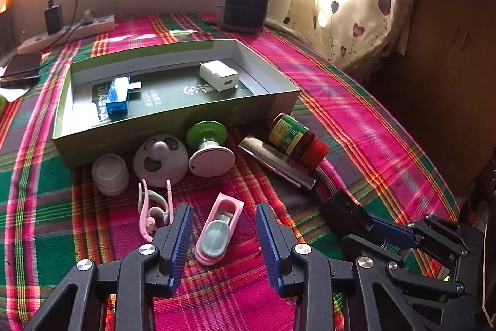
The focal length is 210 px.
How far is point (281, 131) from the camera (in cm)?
18.1
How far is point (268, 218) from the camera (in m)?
0.10
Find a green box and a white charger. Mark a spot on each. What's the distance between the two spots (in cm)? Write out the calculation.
Green box: at (118, 132), depth ≈ 14.7 cm
White charger: at (218, 74), depth ≈ 23.5 cm
Difference across the image ≈ 10.5 cm
Depth difference = 23.5 - 14.7 = 8.8 cm
Straight-line distance = √(difference across the image² + depth difference²) = √(10.5² + 8.8²) = 13.7 cm
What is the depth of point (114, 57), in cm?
22.7
